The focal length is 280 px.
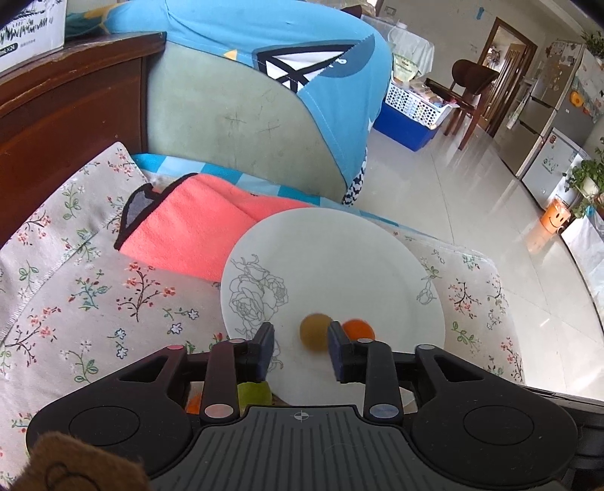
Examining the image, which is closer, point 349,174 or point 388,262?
point 388,262

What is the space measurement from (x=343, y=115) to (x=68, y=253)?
13.03 inches

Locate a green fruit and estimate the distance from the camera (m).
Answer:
[253, 392], 0.156 m

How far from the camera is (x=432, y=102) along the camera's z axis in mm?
1295

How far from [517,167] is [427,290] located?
9.977 ft

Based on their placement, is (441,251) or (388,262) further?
(441,251)

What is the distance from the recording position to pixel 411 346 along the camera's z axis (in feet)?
0.747

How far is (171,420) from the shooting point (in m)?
0.053

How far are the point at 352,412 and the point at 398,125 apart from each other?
5.823ft

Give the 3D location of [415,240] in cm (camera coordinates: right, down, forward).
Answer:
(14.9, -2.7, 35.3)

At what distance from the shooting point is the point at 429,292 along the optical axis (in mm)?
264

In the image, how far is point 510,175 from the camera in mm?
2208

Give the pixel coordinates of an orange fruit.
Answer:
(194, 404)

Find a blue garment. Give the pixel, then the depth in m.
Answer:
(264, 74), 0.274 m

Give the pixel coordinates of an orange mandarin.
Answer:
(357,328)

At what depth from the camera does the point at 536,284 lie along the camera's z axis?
104.5 cm

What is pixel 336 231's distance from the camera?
11.28 inches

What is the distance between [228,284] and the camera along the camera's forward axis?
0.687 ft

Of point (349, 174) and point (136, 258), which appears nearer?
point (136, 258)

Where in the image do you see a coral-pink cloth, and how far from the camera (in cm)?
(203, 233), 23.8 cm

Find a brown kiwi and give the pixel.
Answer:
(316, 331)

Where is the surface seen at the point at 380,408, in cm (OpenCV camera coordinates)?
(2.0, 3.7, 6.2)

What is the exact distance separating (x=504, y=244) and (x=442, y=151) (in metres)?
0.962
